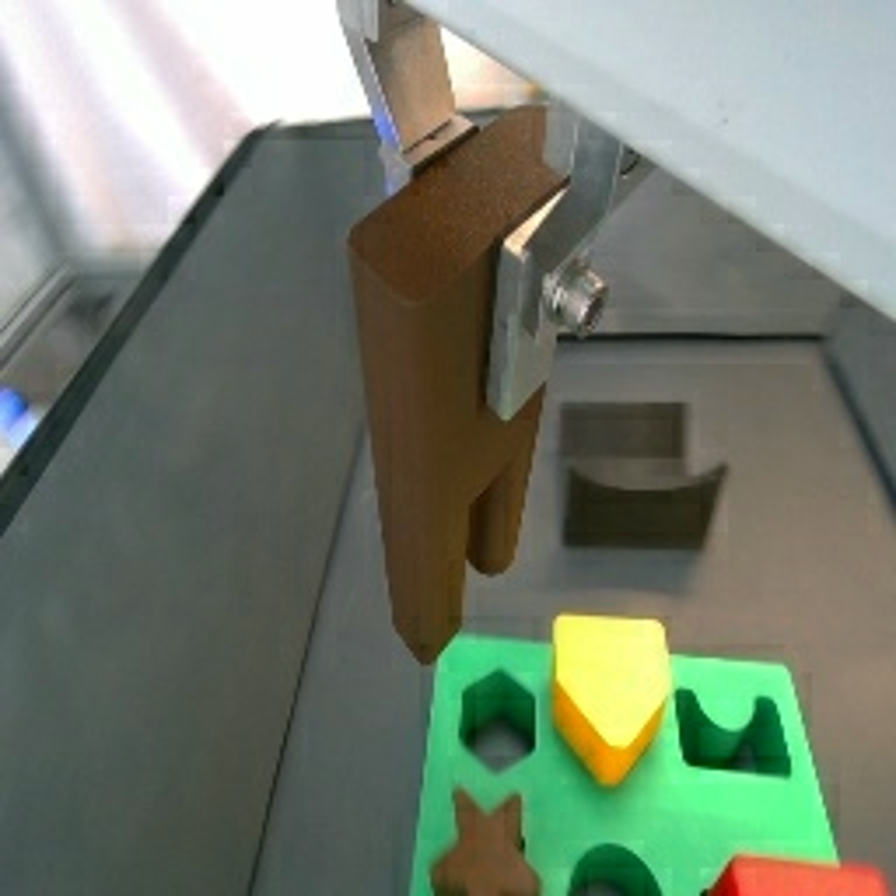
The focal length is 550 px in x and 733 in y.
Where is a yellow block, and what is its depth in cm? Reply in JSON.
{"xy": [610, 677], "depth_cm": 30.5}
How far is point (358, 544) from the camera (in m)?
0.506
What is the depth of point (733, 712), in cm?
33.9
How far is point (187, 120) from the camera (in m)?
0.767
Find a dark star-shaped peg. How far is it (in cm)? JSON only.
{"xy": [488, 855], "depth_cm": 26.3}
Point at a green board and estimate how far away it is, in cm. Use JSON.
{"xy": [656, 834], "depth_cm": 30.6}
